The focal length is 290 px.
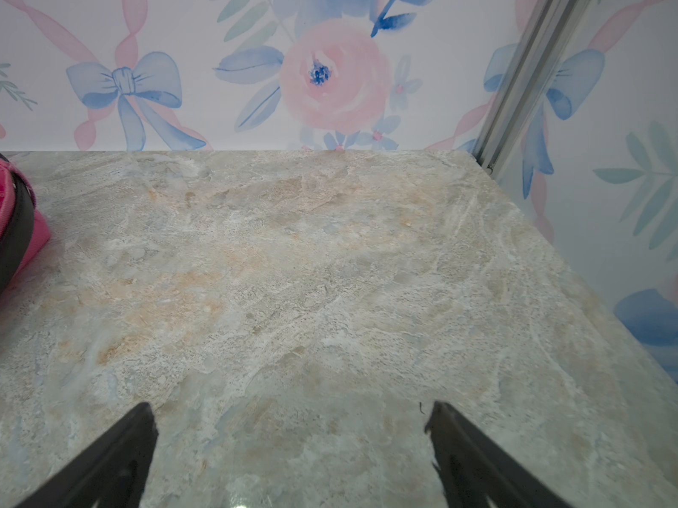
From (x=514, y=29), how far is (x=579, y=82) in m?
0.099

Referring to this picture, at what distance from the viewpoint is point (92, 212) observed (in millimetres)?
274

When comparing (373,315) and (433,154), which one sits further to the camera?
(433,154)

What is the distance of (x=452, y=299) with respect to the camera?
0.259 metres

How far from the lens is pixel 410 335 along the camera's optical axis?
9.03 inches

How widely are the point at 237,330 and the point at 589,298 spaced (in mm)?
302

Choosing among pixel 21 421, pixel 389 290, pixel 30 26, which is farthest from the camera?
pixel 30 26

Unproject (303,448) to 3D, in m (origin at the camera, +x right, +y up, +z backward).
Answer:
(-0.022, -0.106, -0.166)

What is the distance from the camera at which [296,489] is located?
153 mm

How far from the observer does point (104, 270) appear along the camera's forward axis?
0.227 m

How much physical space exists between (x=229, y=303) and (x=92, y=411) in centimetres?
10.6

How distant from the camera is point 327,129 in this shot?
0.428 m

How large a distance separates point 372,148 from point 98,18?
0.381 meters

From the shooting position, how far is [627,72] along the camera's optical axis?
1.046 feet

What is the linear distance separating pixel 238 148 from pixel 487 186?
351 mm

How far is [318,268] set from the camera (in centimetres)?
26.4

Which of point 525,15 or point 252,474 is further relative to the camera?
point 525,15

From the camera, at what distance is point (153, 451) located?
0.070 metres

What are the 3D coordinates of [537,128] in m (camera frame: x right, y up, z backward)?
(0.252, 0.152, -0.413)

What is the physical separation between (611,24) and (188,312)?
480 millimetres

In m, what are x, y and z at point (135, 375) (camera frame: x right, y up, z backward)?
(-0.138, -0.077, -0.175)

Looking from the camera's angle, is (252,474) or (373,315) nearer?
(252,474)

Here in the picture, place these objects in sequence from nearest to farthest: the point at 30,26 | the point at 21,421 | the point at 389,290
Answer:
the point at 21,421, the point at 389,290, the point at 30,26
